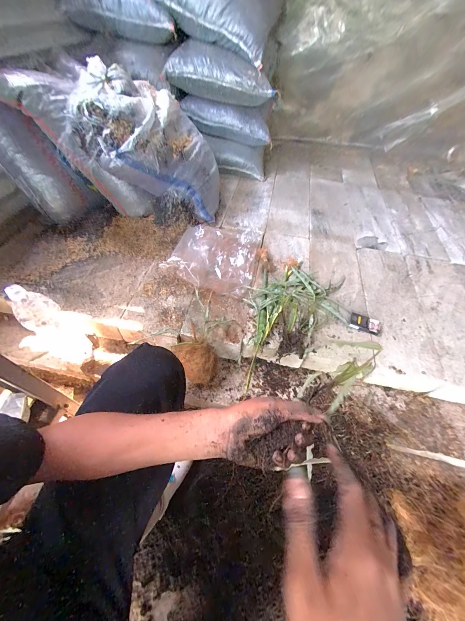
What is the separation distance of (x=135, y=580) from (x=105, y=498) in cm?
30.1

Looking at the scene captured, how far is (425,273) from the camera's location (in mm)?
1035

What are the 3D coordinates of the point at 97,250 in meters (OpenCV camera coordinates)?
(-0.533, -0.238, 1.000)

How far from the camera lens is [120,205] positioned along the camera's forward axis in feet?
3.50

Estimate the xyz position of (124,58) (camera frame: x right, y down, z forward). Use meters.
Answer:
(-0.480, -1.116, 1.122)

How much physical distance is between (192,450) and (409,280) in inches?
41.88

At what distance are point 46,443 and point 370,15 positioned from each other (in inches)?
93.14

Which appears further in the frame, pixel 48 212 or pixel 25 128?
pixel 48 212

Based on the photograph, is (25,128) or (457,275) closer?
(25,128)

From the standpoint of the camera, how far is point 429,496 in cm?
68.3

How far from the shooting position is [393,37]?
146.9 centimetres

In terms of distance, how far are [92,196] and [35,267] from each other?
1.270 ft

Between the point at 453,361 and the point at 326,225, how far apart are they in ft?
2.45

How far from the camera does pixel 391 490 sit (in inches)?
27.70

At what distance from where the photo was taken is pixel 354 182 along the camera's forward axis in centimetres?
156.6

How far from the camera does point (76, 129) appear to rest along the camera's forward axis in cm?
80.1

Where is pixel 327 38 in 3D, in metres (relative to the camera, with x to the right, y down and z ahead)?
(0.585, -1.664, 1.551)

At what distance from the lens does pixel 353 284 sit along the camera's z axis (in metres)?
0.98

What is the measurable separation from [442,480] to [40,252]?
1520 mm

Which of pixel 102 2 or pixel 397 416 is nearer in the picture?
pixel 397 416

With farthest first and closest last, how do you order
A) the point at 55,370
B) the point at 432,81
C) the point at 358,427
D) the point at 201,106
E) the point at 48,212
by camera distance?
the point at 432,81, the point at 201,106, the point at 48,212, the point at 55,370, the point at 358,427

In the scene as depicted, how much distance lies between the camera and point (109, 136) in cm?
78.5

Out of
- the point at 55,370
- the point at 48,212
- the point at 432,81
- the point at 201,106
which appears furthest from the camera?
the point at 432,81
